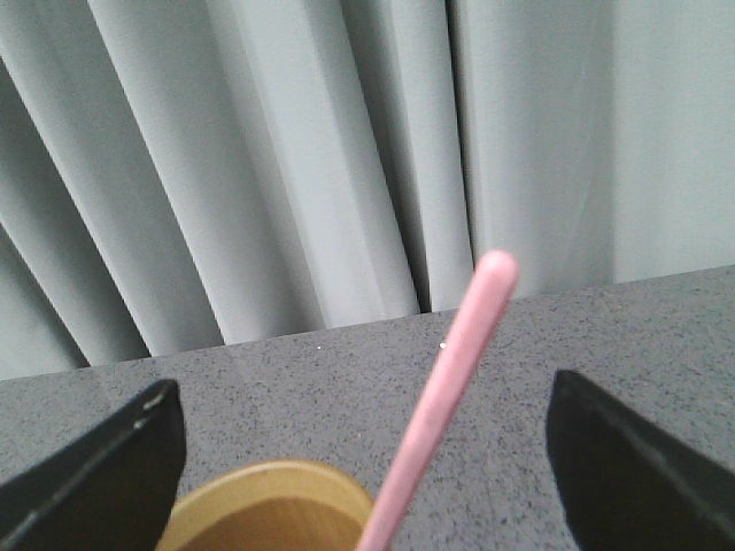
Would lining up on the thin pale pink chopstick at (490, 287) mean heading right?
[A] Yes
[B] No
[A]
